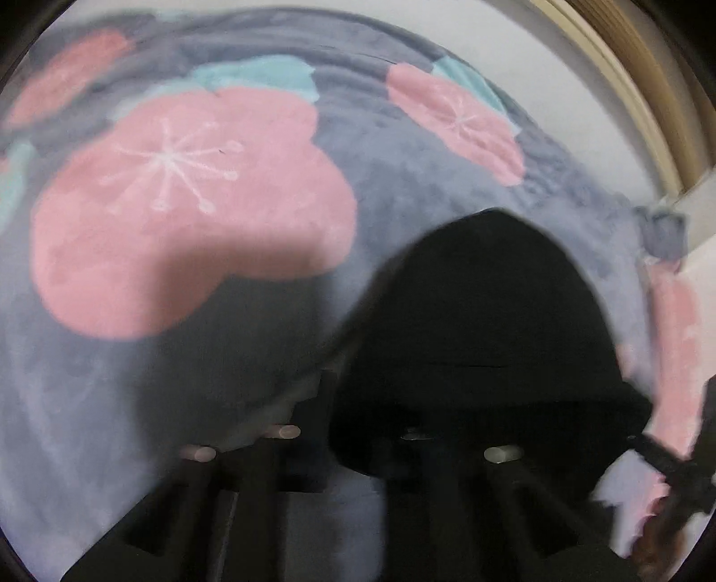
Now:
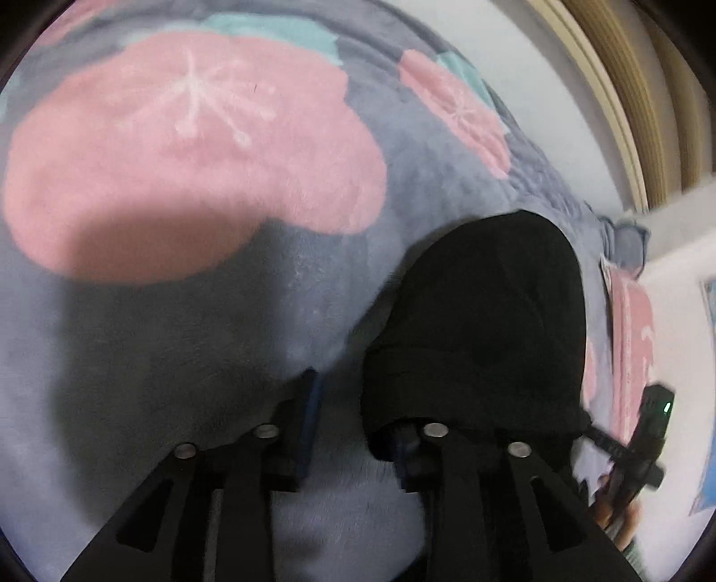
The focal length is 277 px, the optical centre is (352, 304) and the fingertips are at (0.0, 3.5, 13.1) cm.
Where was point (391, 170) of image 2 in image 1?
[363, 204]
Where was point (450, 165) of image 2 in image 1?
[436, 186]
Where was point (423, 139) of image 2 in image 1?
[402, 163]
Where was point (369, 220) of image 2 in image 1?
[335, 260]
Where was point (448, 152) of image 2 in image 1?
[433, 171]
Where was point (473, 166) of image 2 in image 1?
[469, 180]
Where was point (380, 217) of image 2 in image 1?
[349, 254]
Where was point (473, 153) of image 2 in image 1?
[474, 164]
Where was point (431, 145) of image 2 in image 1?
[411, 168]
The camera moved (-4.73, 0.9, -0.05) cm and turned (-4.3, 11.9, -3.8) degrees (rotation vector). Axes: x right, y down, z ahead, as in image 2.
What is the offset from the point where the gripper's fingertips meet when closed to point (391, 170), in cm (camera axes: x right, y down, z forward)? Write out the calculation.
In image 1: (363, 204)
Lens distortion: small
Corrected for the turn = (363, 204) rotated by (4.3, -11.9, 3.8) degrees = (312, 178)
Disparity in x = 312 - 391 = -79 px
Pixels from centre = 312 - 352 = -40 px
Depth = (focal length · move right - pixels from centre · move ahead) / disparity = (277 · (-4.73) - (-40) · (-0.05)) / (-79) = (-1310.21 - 2) / (-79) = -1312.21 / (-79) = 16.6 cm
Right of the camera ≈ 2.6 cm
Down from the camera ≈ -8.8 cm
From the fingertips = (right, down, depth) - fingertips = (2.6, -8.8, 16.6) - (0.0, 3.5, 13.1) = (2.6, -12.3, 3.5) cm
Between the fingers? no
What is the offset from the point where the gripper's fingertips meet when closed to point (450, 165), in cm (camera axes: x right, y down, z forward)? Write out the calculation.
In image 1: (436, 186)
Lens distortion: large, but it has little effect on this depth
Corrected for the turn = (436, 186) rotated by (4.3, -11.9, 3.8) degrees = (386, 170)
Disparity in x = 386 - 450 = -64 px
Pixels from centre = 386 - 352 = 34 px
Depth = (focal length · move right - pixels from centre · move ahead) / disparity = (277 · (-4.73) - 34 · (-0.05)) / (-64) = (-1310.21 - (-1.7)) / (-64) = -1308.51 / (-64) = 20.4 cm
Right of the camera ≈ 8.4 cm
Down from the camera ≈ -11.8 cm
From the fingertips = (right, down, depth) - fingertips = (8.4, -11.8, 20.4) - (0.0, 3.5, 13.1) = (8.4, -15.3, 7.3) cm
Between the fingers? no
